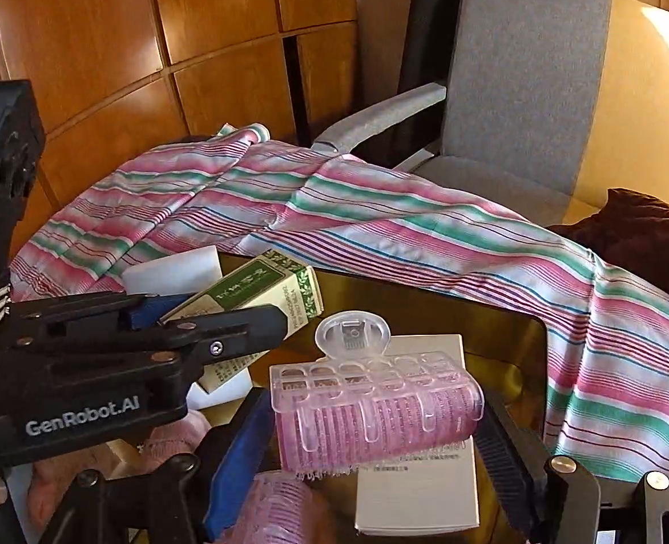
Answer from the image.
Prompt: Does the spot at pixel 206,98 sit beyond the 200 centimeters mark from the camera? Write 1 for yes and 0 for no.
Response: 0

Prompt: Which lies at a shorter distance from the camera: the spot at pixel 603,62 or the spot at pixel 351,308?
Response: the spot at pixel 351,308

Prompt: Where along the depth axis is the spot at pixel 395,312, counting from the camera?
Response: 22.6 centimeters

Prompt: Would the spot at pixel 524,95 be farther from the viewpoint than the spot at pixel 616,140? Write 1 for yes and 0 for no.
Response: 1

